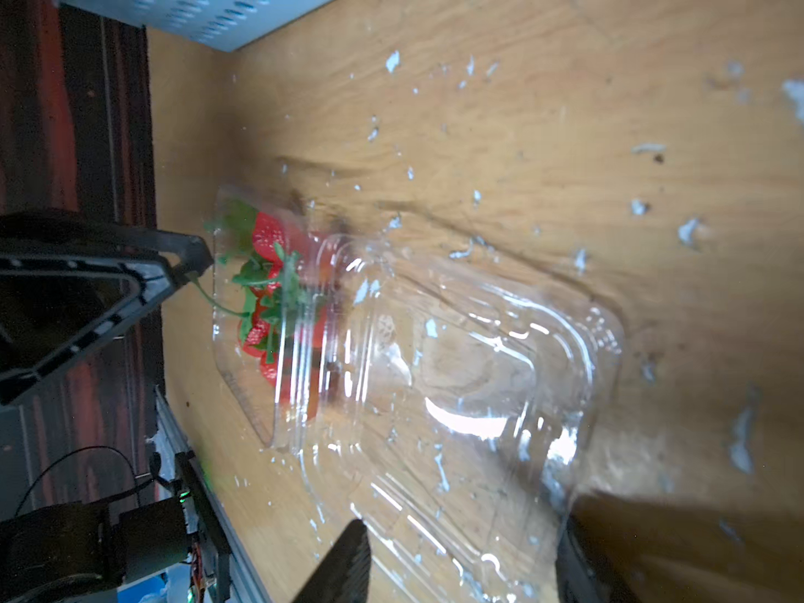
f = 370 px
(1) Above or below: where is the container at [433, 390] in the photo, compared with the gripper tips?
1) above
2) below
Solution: 1) above
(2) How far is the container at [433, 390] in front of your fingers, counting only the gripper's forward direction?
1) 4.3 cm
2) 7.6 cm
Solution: 1) 4.3 cm
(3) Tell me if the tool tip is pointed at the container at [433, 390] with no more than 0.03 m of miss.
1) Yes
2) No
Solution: 1) Yes
